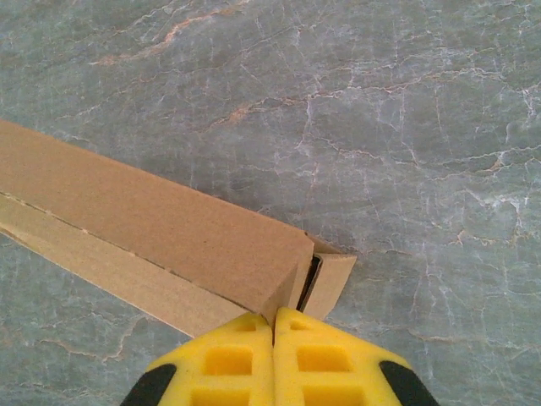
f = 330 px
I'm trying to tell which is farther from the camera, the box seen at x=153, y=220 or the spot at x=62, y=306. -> The spot at x=62, y=306.
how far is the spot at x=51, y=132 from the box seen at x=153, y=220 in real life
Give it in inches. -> Straight line: 12.8 inches.
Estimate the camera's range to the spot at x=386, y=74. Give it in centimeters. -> 24.6 centimeters.
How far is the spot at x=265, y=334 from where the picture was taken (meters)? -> It's 0.075 meters away.
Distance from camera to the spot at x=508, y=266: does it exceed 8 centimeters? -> Yep
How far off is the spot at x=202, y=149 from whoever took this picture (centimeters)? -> 28.8 centimeters or so.
